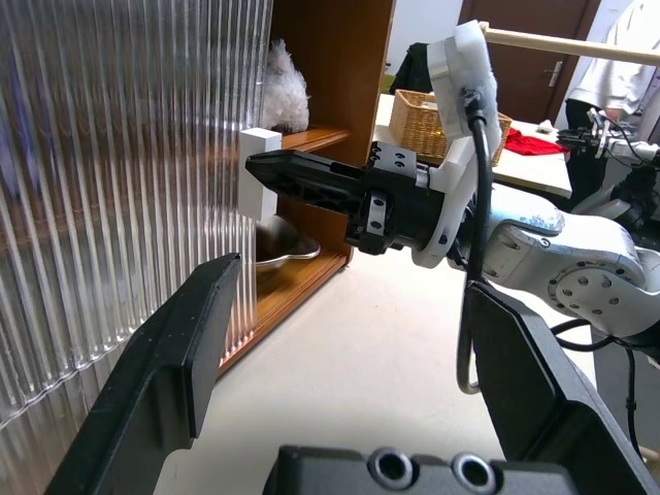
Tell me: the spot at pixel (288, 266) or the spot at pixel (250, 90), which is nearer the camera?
The spot at pixel (250, 90).
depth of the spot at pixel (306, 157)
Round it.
9 inches.
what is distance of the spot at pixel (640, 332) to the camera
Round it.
9 inches.
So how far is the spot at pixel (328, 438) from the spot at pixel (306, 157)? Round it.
8 inches.
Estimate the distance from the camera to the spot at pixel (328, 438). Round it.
11 inches.
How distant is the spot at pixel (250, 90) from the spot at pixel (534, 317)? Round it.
8 inches.
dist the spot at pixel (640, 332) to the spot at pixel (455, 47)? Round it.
8 inches.
